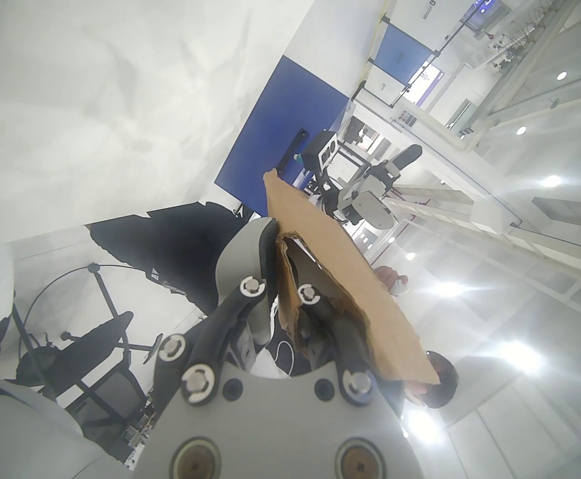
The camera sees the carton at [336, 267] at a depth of 4.1 in.
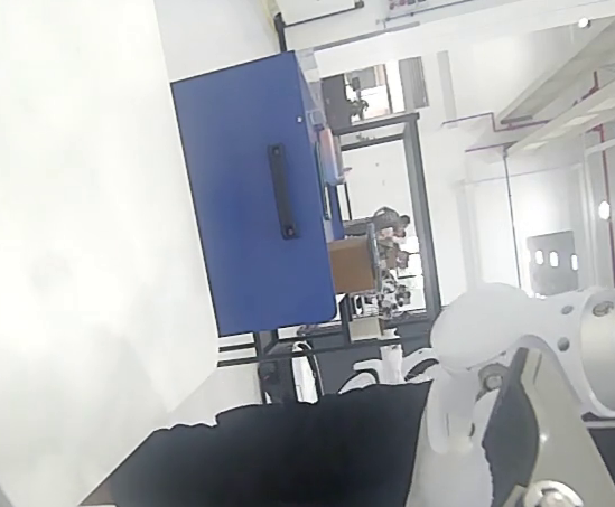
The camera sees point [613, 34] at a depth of 253.5 in.
